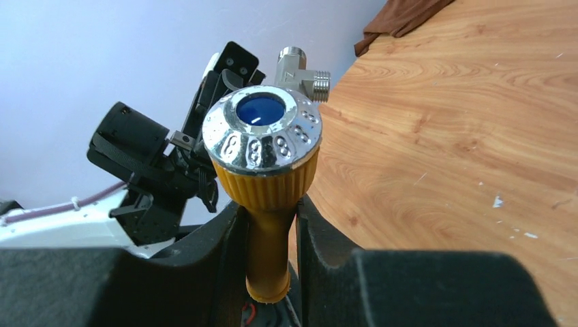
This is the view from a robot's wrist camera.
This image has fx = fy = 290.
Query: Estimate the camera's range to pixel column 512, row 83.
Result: 348 mm.
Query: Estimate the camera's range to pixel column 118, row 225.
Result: 341 mm.
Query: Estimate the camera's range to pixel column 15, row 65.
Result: 534 mm.
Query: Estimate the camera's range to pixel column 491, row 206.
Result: 284 mm.
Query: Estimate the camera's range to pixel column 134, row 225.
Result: 341 mm.
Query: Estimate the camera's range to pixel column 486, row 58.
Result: 402 mm.
